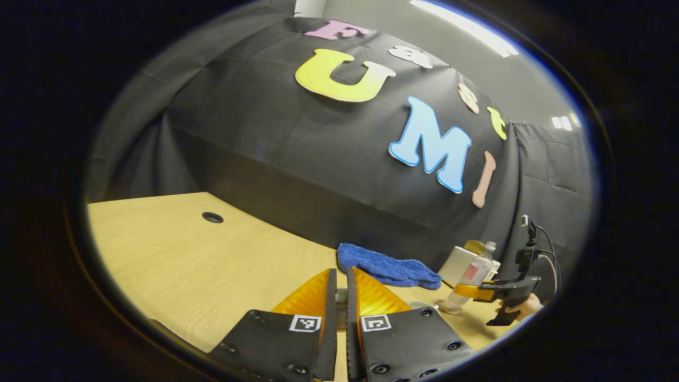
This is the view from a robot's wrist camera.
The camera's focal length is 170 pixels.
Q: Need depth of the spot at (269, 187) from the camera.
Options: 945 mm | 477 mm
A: 477 mm
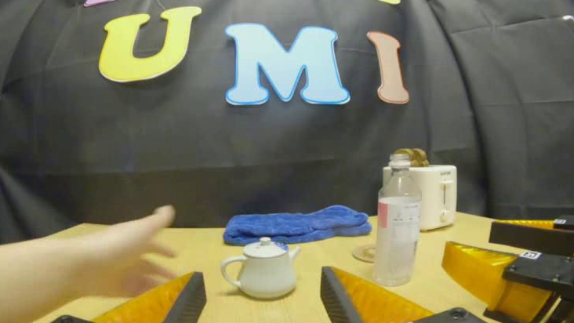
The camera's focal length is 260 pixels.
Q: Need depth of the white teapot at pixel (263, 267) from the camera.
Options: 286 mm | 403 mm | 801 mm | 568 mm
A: 286 mm
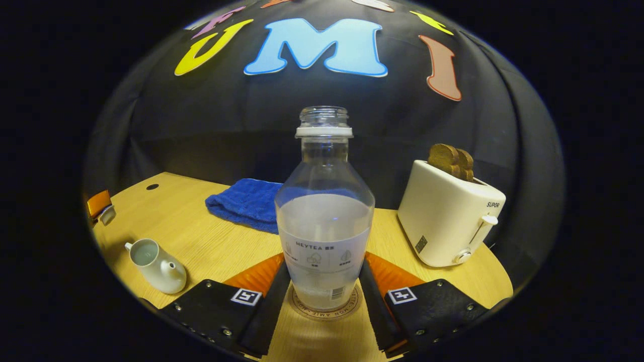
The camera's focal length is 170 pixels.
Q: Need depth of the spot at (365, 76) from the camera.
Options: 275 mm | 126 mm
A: 275 mm
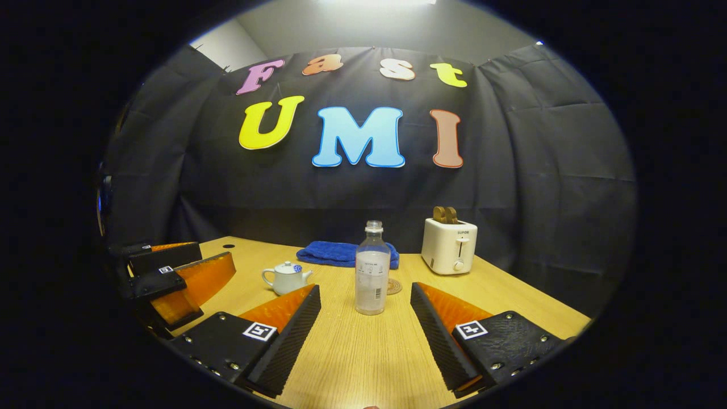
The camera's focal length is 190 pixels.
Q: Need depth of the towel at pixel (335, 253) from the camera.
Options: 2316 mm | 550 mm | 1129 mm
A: 550 mm
